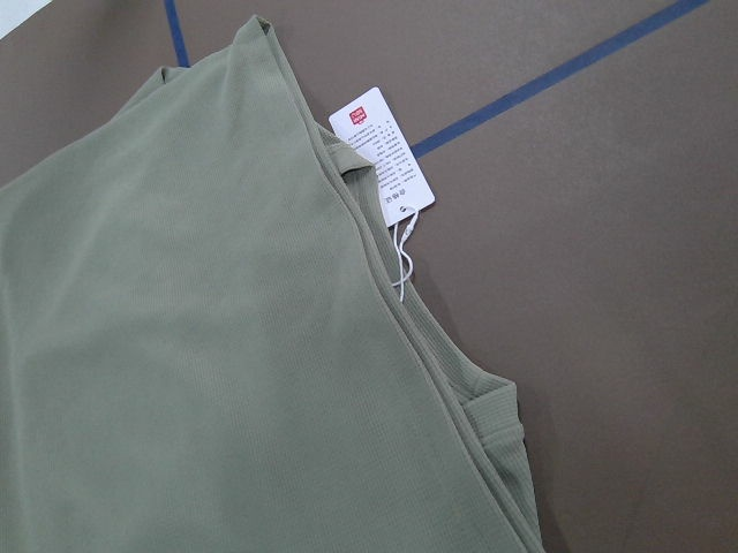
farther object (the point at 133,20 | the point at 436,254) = The point at 133,20.
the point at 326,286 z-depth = 12.7 inches.
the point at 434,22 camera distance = 14.3 inches.
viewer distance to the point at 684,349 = 9.7 inches.
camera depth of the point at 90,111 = 18.9 inches.
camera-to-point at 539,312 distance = 10.9 inches.
